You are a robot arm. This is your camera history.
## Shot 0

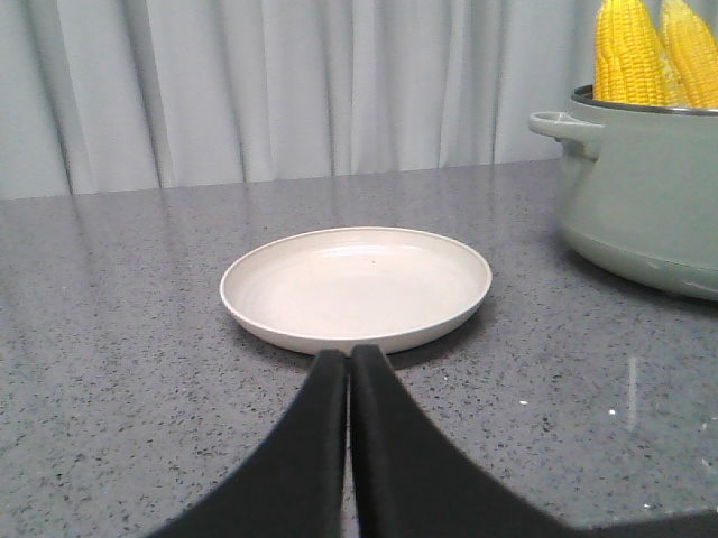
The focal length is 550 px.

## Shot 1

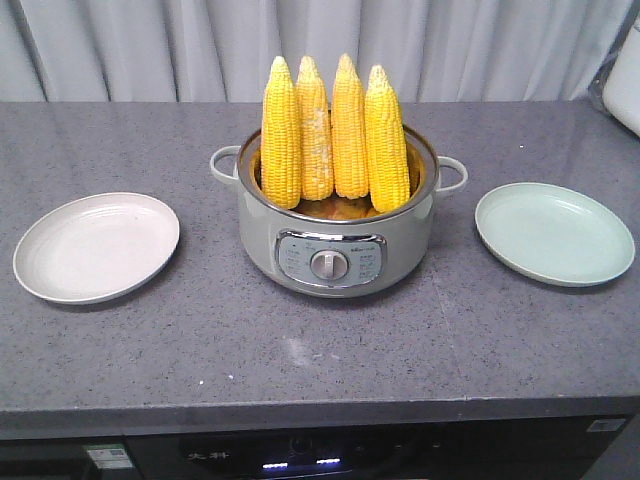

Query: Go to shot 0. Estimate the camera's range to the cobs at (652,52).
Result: 0.426 metres.
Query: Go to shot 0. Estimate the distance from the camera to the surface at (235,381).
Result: 0.336 metres.
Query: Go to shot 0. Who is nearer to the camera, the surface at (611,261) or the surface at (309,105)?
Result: The surface at (611,261).
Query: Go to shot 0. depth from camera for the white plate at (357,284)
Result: 0.443 metres.
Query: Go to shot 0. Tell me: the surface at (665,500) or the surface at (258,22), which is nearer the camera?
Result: The surface at (665,500).
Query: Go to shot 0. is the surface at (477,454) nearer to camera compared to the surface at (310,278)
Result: Yes.
